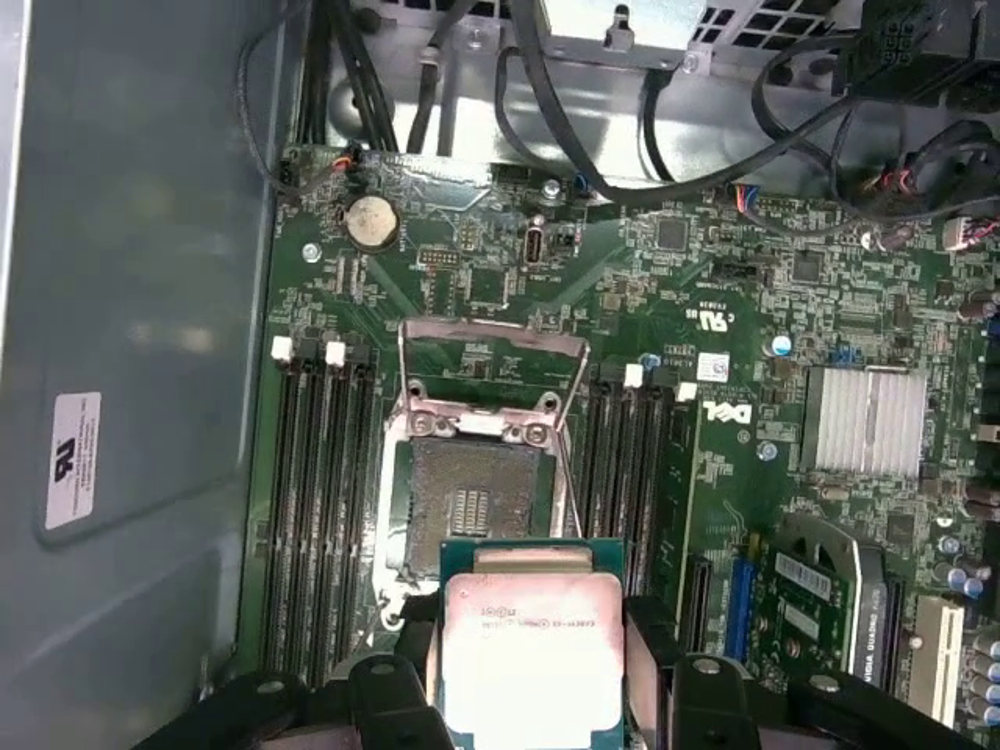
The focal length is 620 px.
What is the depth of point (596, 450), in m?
0.254
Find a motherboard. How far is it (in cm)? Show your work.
Pixel: (505, 355)
Endpoints: (257, 410), (987, 475)
Size in the image = sqrt((987 - 257)^2 + (475 - 410)^2) = 733 px
Actual size: about 31.1 cm
Depth = focal length * actual size / size in the image = 620 * 31.1 / 733 = 26.3 cm
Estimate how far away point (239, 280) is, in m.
0.231
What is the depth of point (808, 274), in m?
0.259
